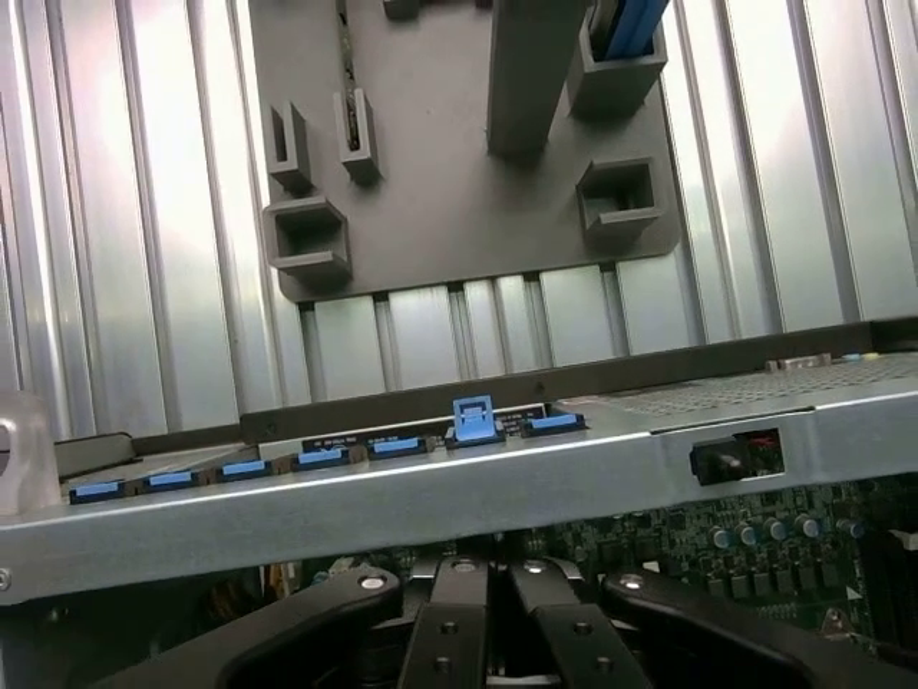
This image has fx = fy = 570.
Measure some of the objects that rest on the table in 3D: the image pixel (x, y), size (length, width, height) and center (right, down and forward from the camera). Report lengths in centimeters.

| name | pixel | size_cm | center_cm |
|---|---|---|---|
| gray plastic tool holder | [362, 165] | [3.7, 1.7, 3.2] | [-5.0, -10.3, 28.8] |
| gray plastic tool holder | [307, 240] | [3.5, 3.3, 4.4] | [-7.1, -4.6, 27.8] |
| gray plastic tool holder | [617, 201] | [3.4, 3.0, 4.4] | [7.5, -6.5, 27.3] |

